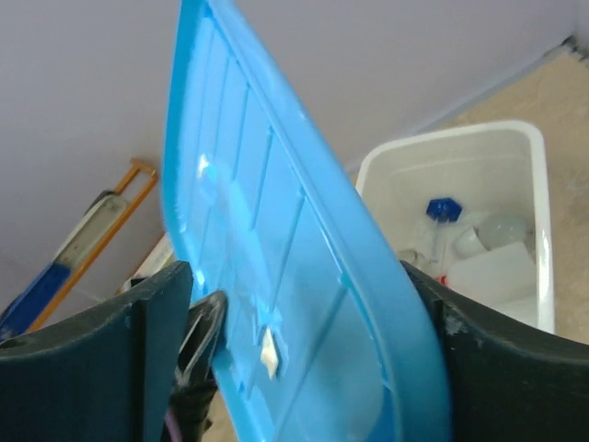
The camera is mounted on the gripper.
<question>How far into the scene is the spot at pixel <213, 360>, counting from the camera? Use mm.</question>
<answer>Approximately 318 mm</answer>
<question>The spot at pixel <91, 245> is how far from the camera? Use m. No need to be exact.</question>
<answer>Approximately 0.65 m</answer>
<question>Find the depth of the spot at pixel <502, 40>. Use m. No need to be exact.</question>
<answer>Approximately 0.72 m</answer>
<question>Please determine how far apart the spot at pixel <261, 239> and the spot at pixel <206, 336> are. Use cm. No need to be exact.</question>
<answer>Approximately 14 cm</answer>
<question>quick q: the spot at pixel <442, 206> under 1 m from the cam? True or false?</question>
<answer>True</answer>
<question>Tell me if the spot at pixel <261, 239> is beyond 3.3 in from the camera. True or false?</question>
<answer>True</answer>
